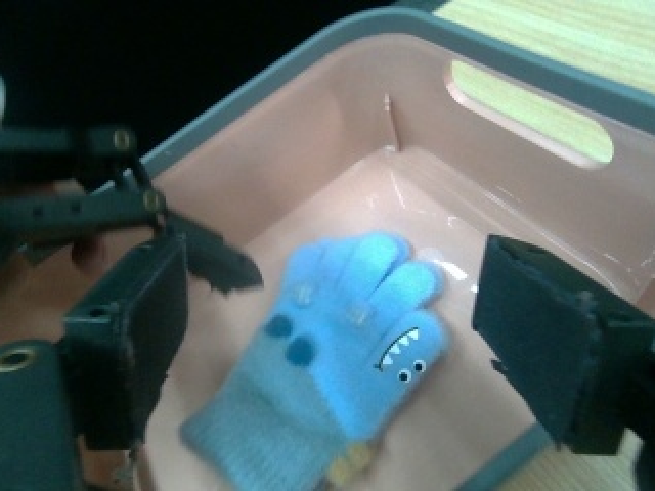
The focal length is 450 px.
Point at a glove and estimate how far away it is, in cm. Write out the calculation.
Pixel: (336, 359)
Opposite edges: (267, 323), (390, 418)
Size in the image = √((390 − 267)² + (418 − 323)²) = 155 px
Actual size ≈ 6.8 cm
Depth = focal length × actual size ÷ size in the image = 450 × 6.8 ÷ 155 = 19.7 cm
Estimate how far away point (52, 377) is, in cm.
6.2
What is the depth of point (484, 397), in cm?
18.5
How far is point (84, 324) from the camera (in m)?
0.07
